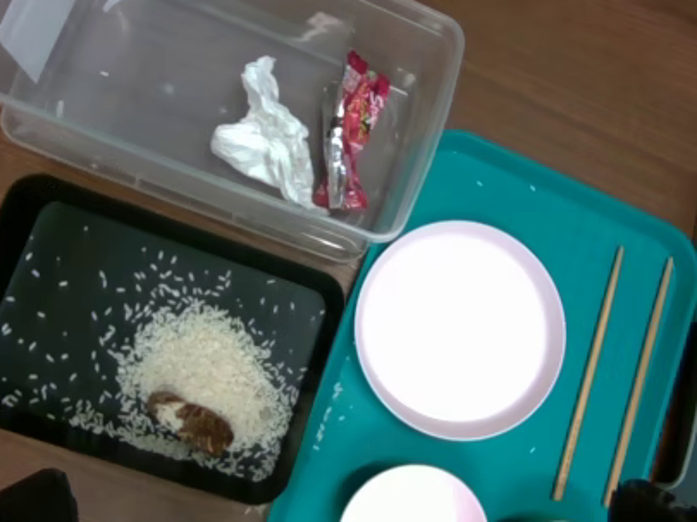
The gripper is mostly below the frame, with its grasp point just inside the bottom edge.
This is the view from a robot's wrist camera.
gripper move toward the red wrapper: right 1.6 cm / up 2.8 cm / forward 44.0 cm
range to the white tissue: 44.8 cm
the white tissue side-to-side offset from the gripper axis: left 6.7 cm
